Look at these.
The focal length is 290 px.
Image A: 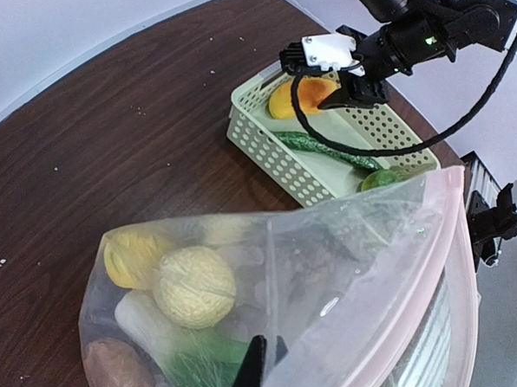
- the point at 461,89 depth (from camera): 0.524 m.
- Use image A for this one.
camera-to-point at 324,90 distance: 0.422 m.
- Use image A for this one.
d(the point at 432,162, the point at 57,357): 0.594 m.
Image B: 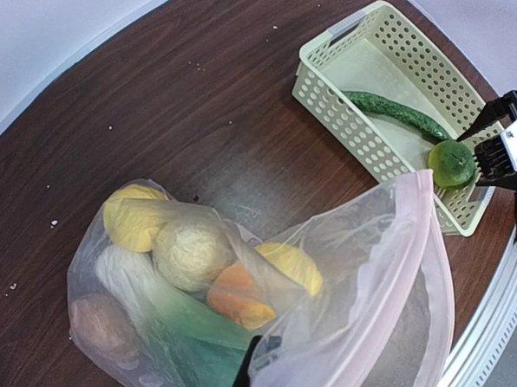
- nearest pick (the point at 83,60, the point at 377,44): The point at 83,60.
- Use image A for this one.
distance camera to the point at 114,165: 0.344 m.
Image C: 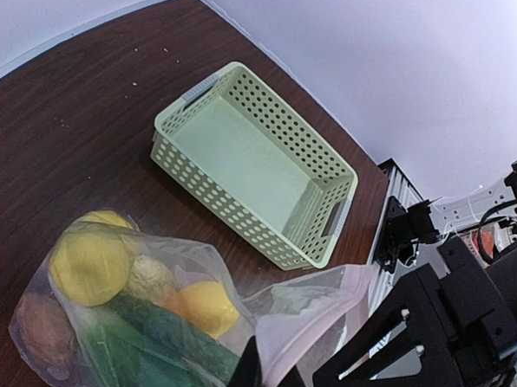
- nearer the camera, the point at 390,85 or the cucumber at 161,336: The cucumber at 161,336.
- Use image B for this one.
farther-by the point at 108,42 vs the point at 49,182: 0.052 m.
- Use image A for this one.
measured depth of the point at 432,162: 0.419 m.
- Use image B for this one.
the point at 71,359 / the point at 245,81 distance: 0.422 m.
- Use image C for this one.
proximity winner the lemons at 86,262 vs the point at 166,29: The lemons at 86,262.
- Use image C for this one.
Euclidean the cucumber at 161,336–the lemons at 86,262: 0.086 m.
